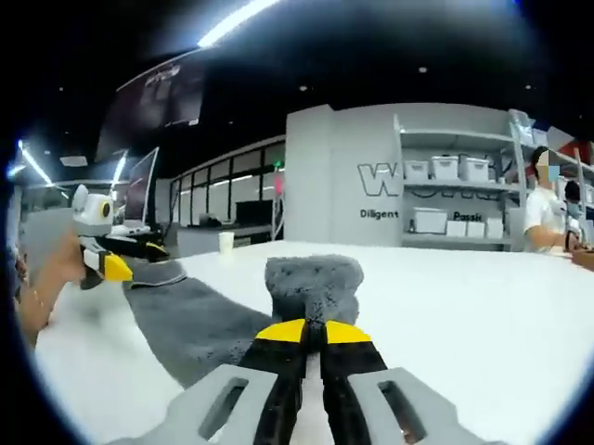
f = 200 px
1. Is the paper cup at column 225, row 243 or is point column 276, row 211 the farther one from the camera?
Point column 276, row 211.
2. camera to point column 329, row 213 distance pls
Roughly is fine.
267 cm.
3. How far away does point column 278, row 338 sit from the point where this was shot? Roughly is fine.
8 cm.
